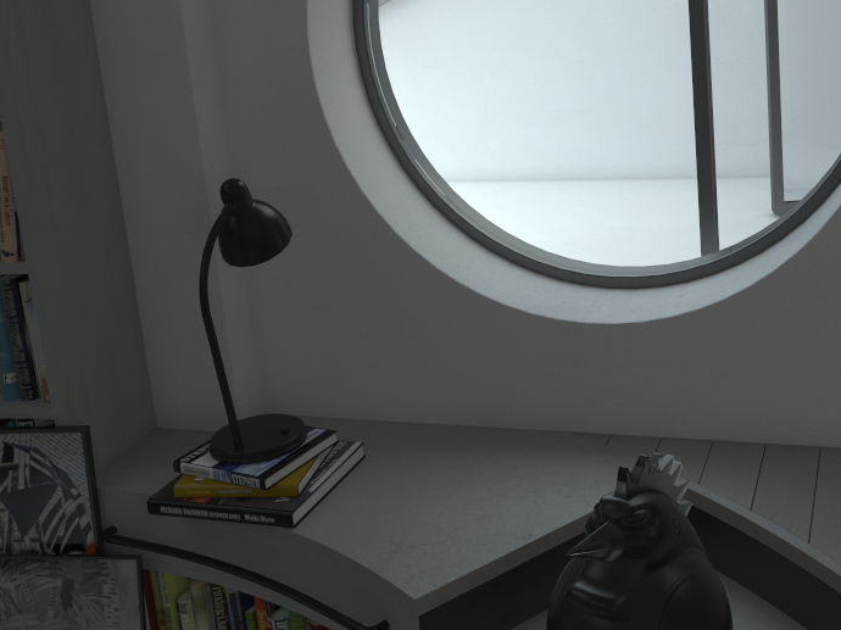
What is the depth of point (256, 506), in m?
2.64
